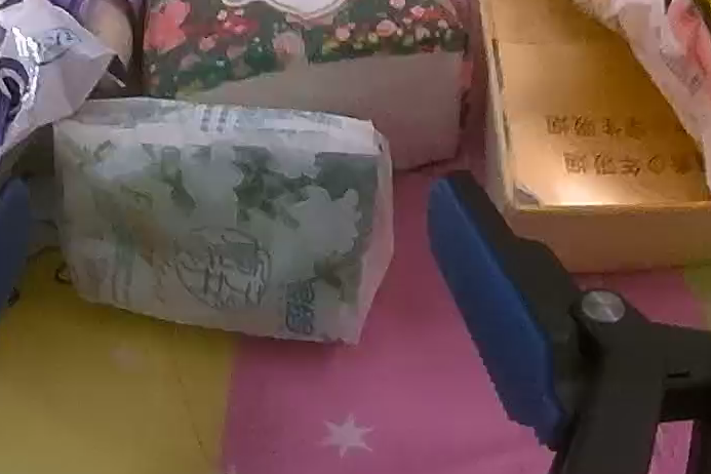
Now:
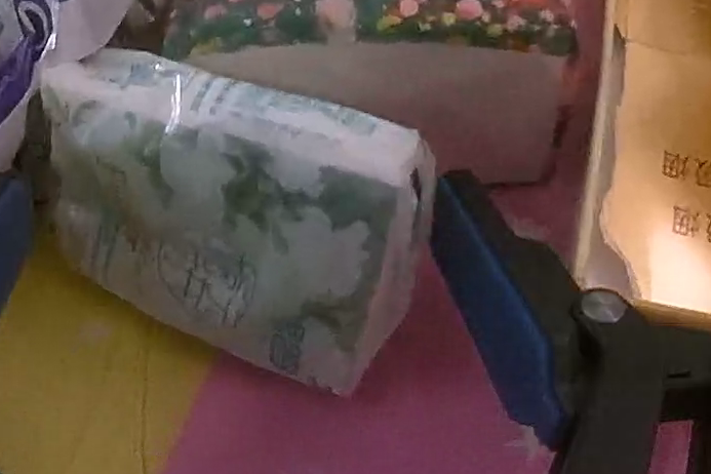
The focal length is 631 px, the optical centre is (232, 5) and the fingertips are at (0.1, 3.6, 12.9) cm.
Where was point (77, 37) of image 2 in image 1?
[55, 99]
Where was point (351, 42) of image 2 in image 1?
[305, 66]
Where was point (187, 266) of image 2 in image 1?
[203, 267]
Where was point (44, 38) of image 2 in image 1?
[20, 101]
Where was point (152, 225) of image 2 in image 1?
[173, 237]
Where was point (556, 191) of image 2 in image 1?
[468, 162]
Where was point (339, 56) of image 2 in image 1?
[297, 78]
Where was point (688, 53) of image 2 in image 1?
[549, 41]
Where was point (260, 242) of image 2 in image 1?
[271, 226]
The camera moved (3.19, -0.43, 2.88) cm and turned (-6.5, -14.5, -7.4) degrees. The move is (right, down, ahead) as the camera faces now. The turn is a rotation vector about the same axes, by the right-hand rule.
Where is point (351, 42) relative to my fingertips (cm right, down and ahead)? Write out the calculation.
In image 1: (305, 66)
Lens distortion: small
Corrected for the turn = (305, 66) rotated by (6.5, 14.5, 7.4) degrees = (470, 16)
Disparity in x = 470 - 351 = 119 px
Pixels from centre = 470 - 232 = 238 px
Depth = (focal length · move right - pixels from centre · move ahead) / disparity = (631 · 3.19 - 238 · 2.88) / 119 = (2012.89 - 685.44) / 119 = 1327.45 / 119 = 11.2 cm
Right of the camera = (x - centre x) · depth / focal length = (351 - 232) · 11.2 / 631 = 2.1 cm
Down from the camera = (y - centre y) · depth / focal length = (42 - 5) · 11.2 / 631 = 0.7 cm
From the fingertips = (right, down, depth) - fingertips = (2.1, 0.7, 11.2) - (0.1, 3.6, 12.9) = (2.0, -2.9, -1.7) cm
Between the fingers? no
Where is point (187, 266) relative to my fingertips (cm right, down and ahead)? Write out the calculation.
In image 1: (203, 267)
Lens distortion: large, but it mostly cancels out here
Corrected for the turn = (203, 267) rotated by (6.5, 14.5, 7.4) degrees = (334, 194)
Disparity in x = 334 - 187 = 147 px
Pixels from centre = 334 - 232 = 102 px
Depth = (focal length · move right - pixels from centre · move ahead) / disparity = (631 · 3.19 - 102 · 2.88) / 147 = (2012.89 - 293.76) / 147 = 1719.13 / 147 = 11.7 cm
Right of the camera ≈ -0.9 cm
Down from the camera ≈ 5.1 cm
From the fingertips = (right, down, depth) - fingertips = (-0.9, 5.1, 11.7) - (0.1, 3.6, 12.9) = (-1.0, 1.5, -1.2) cm
Between the fingers? maybe
